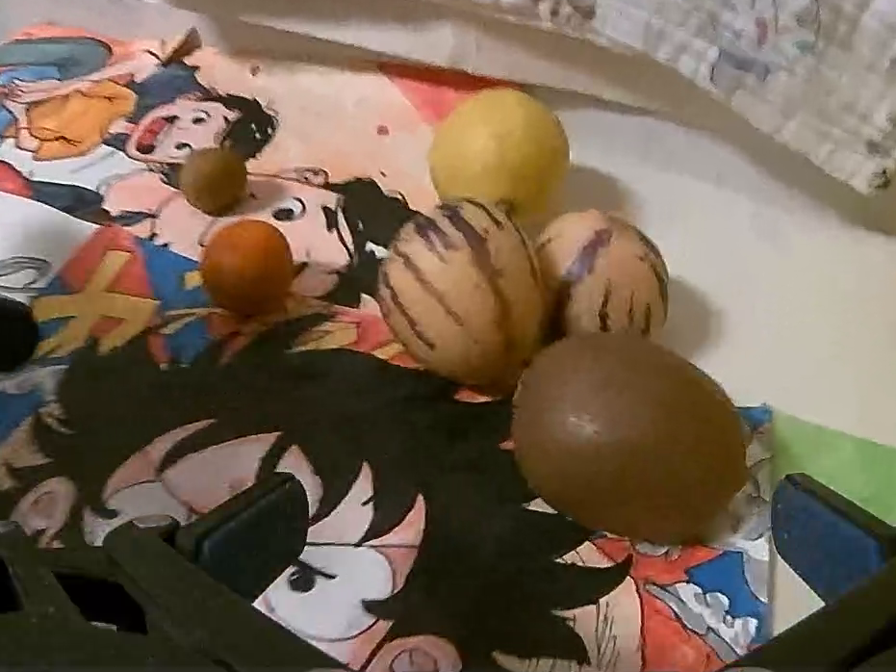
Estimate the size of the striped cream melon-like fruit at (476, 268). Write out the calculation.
Physical span ~ 5.1 cm
Endpoints: (432, 371), (501, 212)
Span in the image = sqrt((501 - 432)**2 + (371 - 212)**2) = 173 px
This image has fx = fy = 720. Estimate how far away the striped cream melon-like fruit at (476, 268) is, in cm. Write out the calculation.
Depth = focal length * physical span / span in the image = 720 * 5.1 / 173 = 21.2 cm
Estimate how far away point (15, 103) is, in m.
0.32
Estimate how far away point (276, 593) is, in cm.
16.2
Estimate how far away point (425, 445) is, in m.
0.21
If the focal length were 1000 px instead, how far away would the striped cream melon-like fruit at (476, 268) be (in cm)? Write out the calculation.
Depth = focal length * physical span / span in the image = 1000 * 5.1 / 173 = 29.5 cm
